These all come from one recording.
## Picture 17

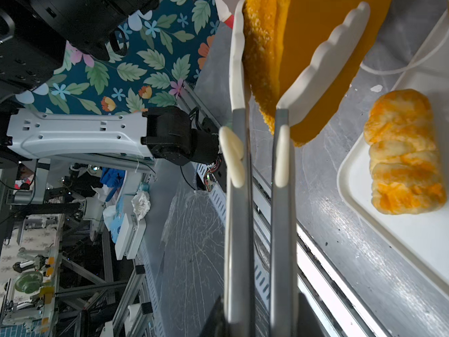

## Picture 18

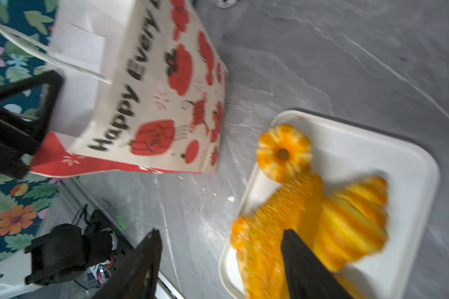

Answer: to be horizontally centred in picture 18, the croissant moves left.
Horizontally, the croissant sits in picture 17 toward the right.
